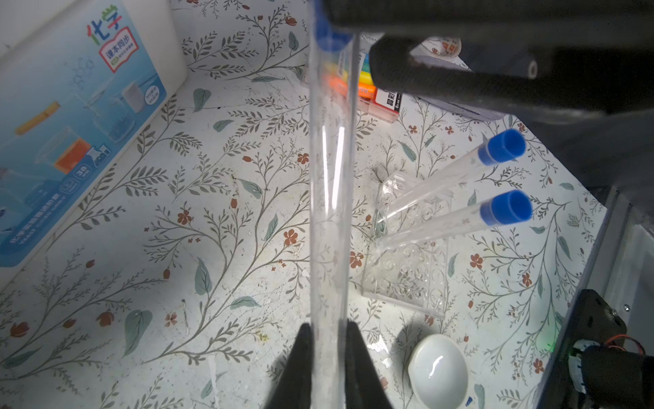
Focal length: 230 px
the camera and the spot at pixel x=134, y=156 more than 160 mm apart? Yes.
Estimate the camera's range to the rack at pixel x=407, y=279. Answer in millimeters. The z-distance from the camera to the rack at pixel x=407, y=279 is 264 mm.
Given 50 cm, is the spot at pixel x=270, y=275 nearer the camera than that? Yes.
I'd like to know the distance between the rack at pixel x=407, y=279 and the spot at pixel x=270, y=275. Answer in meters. Going straight from the rack at pixel x=407, y=279 to the spot at pixel x=270, y=275 covers 0.153 m.
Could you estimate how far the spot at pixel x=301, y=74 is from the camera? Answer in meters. The estimated depth of the spot at pixel x=301, y=74 from the camera is 0.309 m.
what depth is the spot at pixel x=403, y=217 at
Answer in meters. The distance between the lens and the spot at pixel x=403, y=217 is 0.285 m.
